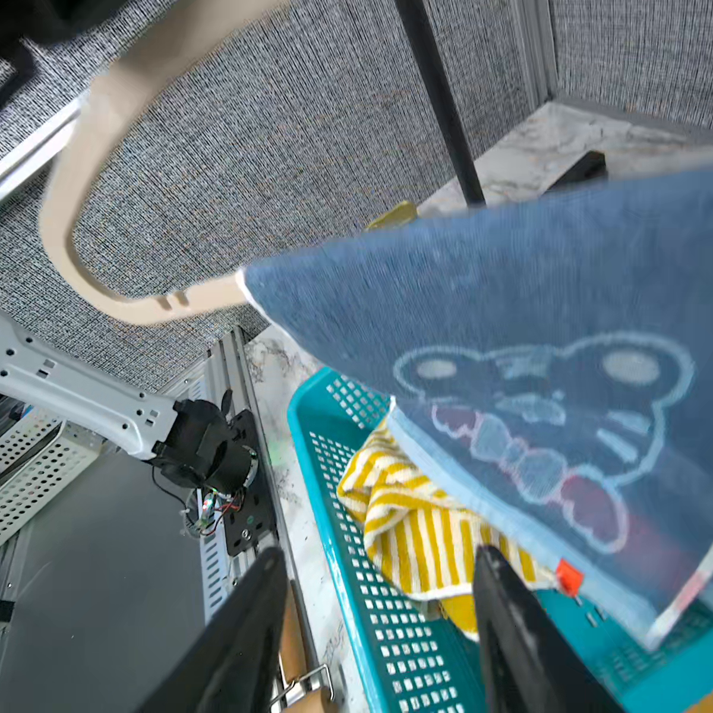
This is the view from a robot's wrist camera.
<question>is the basket at 398,655 left or right of the blue towel at 595,295 in this picture?</question>
<answer>left</answer>
<question>To reach the blue towel at 595,295, which vertical direction in the picture must the basket at 398,655 travel?</question>
<answer>up</answer>
<question>Destination is the blue towel at 595,295. Moving the basket at 398,655 there: closer to the camera or farther from the camera?</question>
<answer>closer</answer>
